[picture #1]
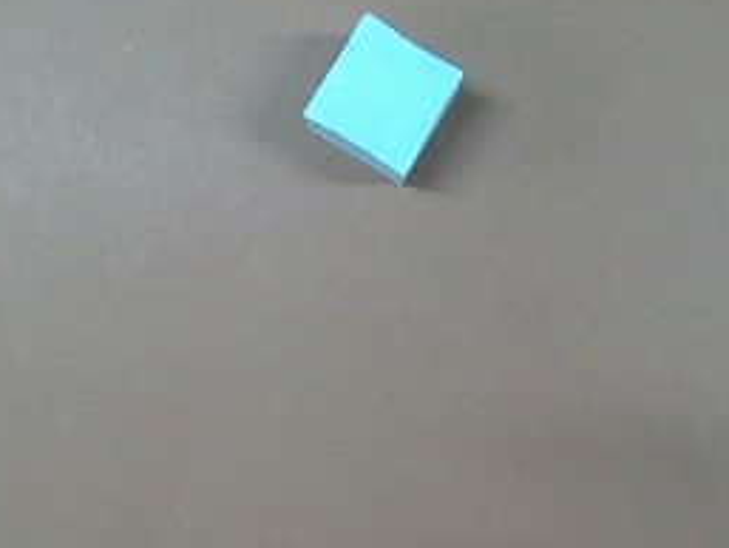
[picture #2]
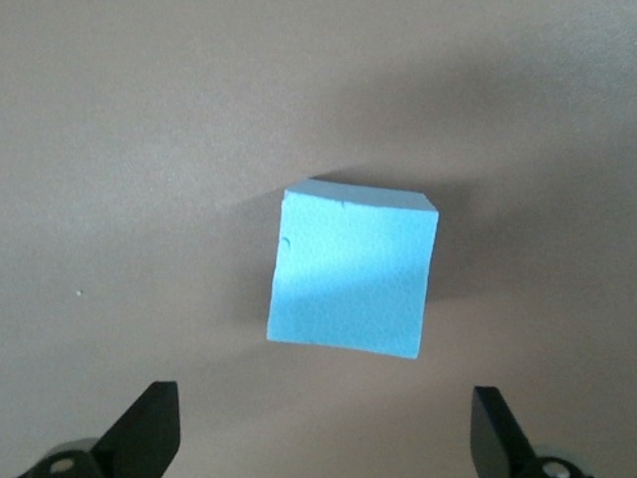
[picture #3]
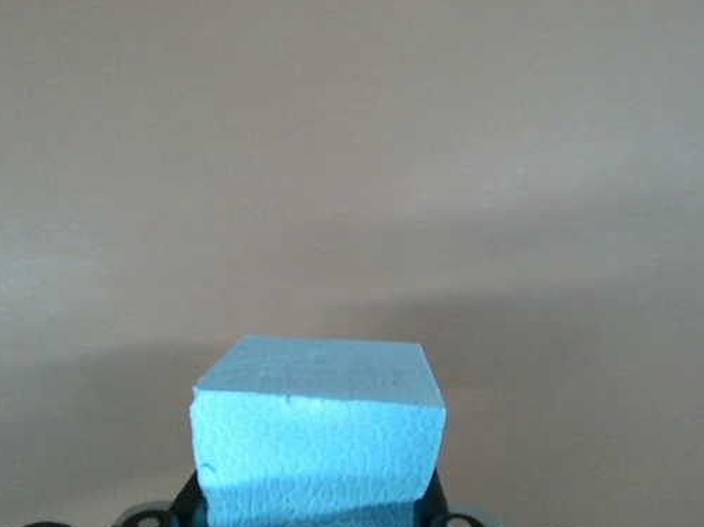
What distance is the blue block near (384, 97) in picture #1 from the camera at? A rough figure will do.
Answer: approximately 57 centimetres
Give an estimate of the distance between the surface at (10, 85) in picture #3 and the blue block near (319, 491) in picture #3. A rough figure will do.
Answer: approximately 27 centimetres
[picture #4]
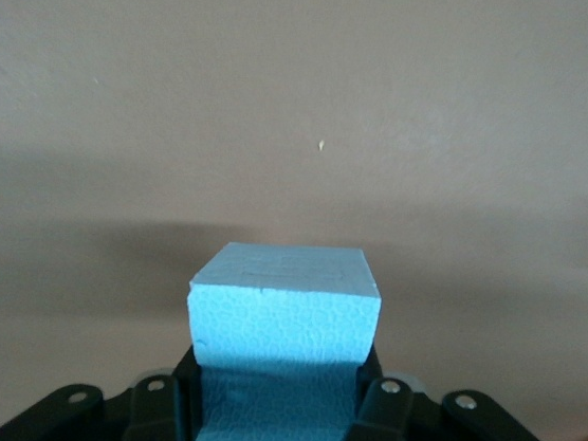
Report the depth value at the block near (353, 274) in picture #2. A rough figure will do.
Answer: approximately 18 centimetres
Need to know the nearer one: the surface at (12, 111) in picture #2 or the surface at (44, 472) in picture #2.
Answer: the surface at (44, 472) in picture #2
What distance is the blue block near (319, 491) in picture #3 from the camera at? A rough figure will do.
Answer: approximately 13 centimetres
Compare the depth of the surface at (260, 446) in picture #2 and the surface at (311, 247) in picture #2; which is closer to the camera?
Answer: the surface at (311, 247) in picture #2
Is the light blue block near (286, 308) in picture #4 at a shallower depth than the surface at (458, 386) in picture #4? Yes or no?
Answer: yes
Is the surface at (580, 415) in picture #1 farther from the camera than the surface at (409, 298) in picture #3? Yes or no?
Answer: yes
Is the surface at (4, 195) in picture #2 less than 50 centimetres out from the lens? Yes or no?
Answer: yes
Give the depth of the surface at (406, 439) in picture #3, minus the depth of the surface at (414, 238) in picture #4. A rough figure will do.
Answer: -18 centimetres
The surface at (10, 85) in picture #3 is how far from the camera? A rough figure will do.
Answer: approximately 29 centimetres
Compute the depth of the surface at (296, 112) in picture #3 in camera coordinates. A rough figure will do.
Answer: approximately 31 centimetres
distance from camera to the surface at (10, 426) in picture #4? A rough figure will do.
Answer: approximately 10 centimetres
